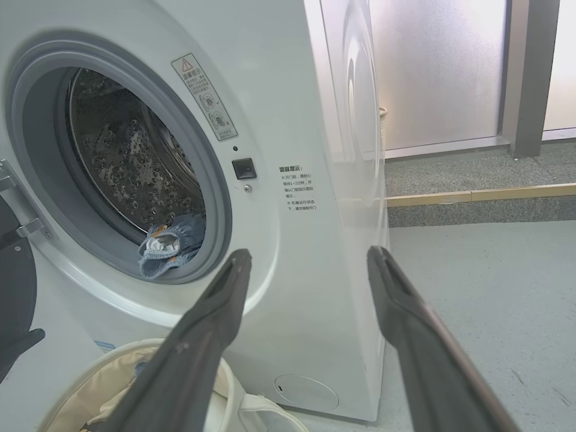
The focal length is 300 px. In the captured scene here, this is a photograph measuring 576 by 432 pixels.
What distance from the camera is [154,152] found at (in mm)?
544

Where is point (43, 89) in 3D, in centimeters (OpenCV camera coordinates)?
(-31.5, -16.3, 38.4)

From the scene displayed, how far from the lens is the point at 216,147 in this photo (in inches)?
12.54

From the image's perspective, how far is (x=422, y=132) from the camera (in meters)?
1.220

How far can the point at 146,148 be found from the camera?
1.799ft

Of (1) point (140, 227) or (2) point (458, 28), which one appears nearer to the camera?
(1) point (140, 227)

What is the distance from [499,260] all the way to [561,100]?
28.70 inches

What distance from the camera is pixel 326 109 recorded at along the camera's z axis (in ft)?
0.820

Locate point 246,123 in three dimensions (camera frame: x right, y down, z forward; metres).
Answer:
(-0.041, -0.090, 0.290)

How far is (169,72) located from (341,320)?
0.336m

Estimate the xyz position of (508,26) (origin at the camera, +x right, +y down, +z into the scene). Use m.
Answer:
(0.784, -0.677, 0.959)

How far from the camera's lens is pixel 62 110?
0.448 meters

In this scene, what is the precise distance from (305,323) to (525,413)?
1.400 ft

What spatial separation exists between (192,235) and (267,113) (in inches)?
10.99

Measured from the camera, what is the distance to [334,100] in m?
0.275

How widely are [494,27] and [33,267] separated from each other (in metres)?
1.465

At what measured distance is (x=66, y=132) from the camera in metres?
0.472

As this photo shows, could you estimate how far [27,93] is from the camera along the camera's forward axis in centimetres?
36.8

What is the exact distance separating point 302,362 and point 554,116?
128.7cm

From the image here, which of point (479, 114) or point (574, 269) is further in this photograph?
point (479, 114)

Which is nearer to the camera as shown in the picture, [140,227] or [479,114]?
[140,227]

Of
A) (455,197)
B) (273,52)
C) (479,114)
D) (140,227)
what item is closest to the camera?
(273,52)

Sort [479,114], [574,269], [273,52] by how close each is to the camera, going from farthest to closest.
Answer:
[479,114] > [574,269] > [273,52]
